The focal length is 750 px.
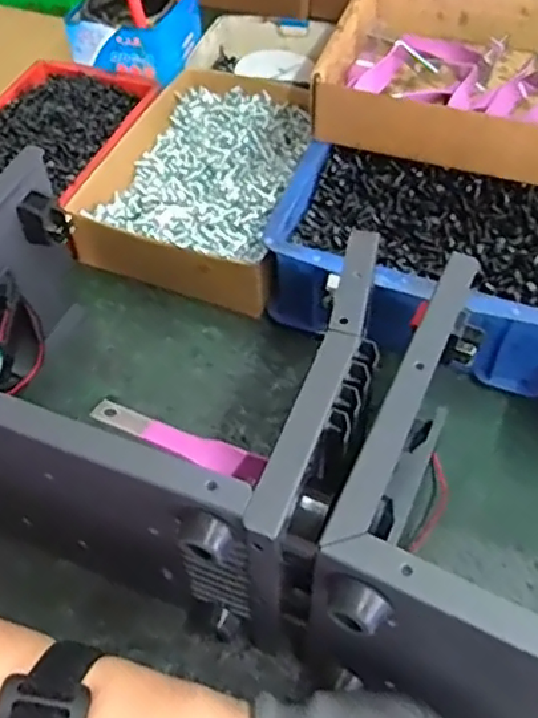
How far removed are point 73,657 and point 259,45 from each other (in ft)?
2.037

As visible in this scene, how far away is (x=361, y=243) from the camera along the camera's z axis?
0.392m

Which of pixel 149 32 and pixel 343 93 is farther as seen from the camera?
pixel 149 32

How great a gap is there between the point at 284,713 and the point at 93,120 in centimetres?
46.5

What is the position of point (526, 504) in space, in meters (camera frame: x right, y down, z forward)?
(0.155, 0.087, 0.478)

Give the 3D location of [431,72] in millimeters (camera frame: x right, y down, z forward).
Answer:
(130, -231, 596)

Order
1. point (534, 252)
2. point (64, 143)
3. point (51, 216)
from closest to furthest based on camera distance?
1. point (51, 216)
2. point (534, 252)
3. point (64, 143)

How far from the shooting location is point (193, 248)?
53.4cm

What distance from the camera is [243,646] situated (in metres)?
0.423

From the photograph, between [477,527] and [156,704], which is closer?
[156,704]

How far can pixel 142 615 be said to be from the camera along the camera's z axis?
423mm

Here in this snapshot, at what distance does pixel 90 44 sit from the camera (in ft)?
2.108

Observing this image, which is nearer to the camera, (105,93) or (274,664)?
(274,664)

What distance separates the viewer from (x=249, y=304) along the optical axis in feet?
1.795

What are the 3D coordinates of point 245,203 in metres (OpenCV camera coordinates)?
(-0.019, -0.123, 0.582)

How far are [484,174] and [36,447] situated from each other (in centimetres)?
37.1

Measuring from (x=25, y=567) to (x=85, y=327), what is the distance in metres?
0.179

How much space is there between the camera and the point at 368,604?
30.0 centimetres

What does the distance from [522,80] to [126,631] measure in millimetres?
478

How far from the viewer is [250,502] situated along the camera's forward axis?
1.010ft

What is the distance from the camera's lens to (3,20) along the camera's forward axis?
0.978m

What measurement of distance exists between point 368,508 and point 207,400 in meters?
0.224

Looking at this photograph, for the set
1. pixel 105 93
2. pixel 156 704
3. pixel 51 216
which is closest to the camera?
pixel 156 704
